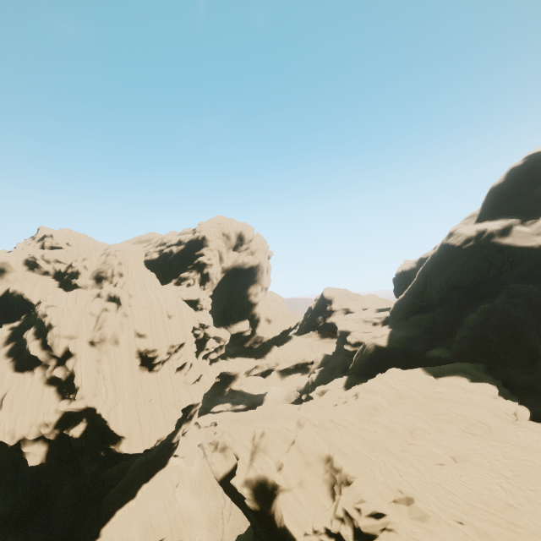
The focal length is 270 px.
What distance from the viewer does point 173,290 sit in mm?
55344

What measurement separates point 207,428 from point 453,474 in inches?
2065

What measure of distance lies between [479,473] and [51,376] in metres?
47.1

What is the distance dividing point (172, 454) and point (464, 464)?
155 feet

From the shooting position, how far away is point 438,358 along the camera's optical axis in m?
37.3

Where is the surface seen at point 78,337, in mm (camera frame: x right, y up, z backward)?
(-27882, -9743, -39219)

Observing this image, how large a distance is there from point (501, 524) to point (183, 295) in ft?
164

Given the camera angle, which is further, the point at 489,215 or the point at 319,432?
the point at 489,215

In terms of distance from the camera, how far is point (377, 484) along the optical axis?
19906 millimetres

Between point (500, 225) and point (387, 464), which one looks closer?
point (387, 464)

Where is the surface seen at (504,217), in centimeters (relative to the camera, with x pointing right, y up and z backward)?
(3454, 781, -3997)

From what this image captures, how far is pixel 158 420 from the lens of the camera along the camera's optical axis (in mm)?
36562

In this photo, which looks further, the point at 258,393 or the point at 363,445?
the point at 258,393

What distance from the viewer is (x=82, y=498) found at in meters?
31.7

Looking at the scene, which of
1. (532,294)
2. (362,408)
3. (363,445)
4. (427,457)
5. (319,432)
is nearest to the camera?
(427,457)

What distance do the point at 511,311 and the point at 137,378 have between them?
50665mm

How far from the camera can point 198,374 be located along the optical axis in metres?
51.9

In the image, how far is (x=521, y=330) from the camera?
1268 inches

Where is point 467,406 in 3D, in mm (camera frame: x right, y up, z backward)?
(18686, -12900, -25719)

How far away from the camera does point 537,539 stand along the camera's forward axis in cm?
1472

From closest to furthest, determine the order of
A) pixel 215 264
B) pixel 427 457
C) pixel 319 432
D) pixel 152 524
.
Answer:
pixel 427 457 → pixel 319 432 → pixel 152 524 → pixel 215 264

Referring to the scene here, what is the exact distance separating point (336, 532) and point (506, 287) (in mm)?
35655

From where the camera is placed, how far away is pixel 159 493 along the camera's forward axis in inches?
1698
